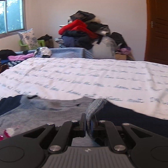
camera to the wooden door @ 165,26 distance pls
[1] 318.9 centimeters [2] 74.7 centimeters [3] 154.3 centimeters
[3]
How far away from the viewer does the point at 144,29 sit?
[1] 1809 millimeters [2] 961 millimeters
[1]
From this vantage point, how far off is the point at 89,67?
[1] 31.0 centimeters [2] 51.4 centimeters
[2]
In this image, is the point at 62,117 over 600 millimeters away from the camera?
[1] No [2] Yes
[1]
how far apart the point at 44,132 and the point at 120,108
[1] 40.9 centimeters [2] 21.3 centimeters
[2]
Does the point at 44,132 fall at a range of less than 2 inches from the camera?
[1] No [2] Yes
[1]
